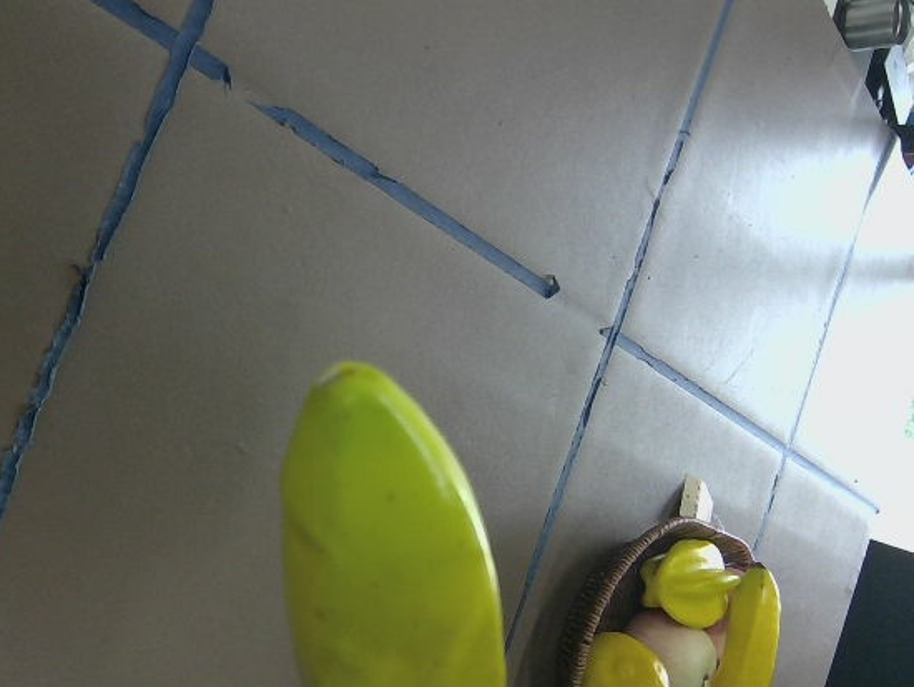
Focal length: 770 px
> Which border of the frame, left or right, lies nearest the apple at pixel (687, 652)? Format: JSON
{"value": "right"}
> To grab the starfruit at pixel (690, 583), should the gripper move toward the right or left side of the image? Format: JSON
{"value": "right"}
